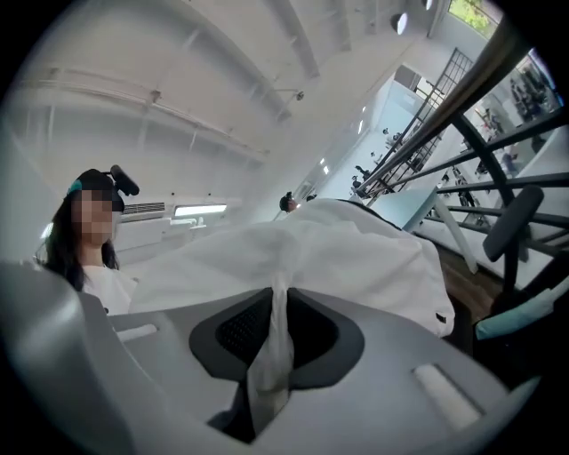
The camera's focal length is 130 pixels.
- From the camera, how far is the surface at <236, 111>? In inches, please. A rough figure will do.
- approx. 79 inches
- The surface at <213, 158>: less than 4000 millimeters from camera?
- yes
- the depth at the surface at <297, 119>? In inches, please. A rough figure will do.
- approx. 119 inches
